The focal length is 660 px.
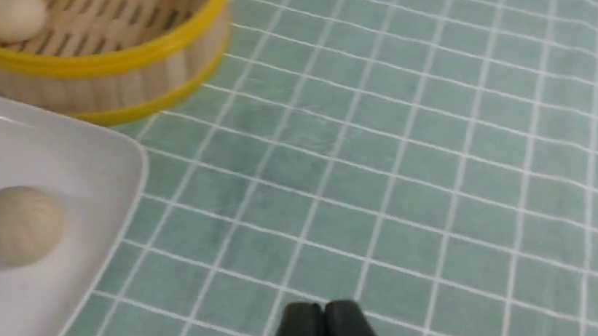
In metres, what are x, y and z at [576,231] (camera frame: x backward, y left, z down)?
(-0.482, -0.201, 0.046)

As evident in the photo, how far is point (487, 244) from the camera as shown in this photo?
469 millimetres

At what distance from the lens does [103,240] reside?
1.417ft

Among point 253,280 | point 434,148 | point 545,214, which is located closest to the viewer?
point 253,280

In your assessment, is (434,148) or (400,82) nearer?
(434,148)

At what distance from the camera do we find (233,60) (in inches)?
22.36

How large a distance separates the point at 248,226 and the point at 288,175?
0.180ft

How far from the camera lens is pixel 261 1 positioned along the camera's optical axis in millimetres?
622

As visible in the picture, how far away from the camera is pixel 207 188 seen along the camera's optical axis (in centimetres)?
48.1

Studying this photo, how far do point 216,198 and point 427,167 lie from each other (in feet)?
0.54

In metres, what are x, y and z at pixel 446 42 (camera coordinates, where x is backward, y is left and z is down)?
(-0.605, -0.134, -0.114)

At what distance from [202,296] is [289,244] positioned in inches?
2.76

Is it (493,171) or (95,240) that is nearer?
(95,240)

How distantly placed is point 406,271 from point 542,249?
0.335 ft

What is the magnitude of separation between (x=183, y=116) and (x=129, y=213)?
117 mm

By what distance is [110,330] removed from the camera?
406 millimetres

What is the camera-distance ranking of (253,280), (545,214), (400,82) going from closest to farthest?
(253,280)
(545,214)
(400,82)

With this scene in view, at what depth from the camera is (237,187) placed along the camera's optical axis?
484 mm

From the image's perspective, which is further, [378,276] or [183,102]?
[183,102]

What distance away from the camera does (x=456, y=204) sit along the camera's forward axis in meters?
0.49

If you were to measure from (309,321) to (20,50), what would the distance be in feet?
1.57

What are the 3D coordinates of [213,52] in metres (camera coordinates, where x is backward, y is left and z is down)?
(-0.541, 0.070, -0.094)

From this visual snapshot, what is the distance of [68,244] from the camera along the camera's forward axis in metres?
0.43
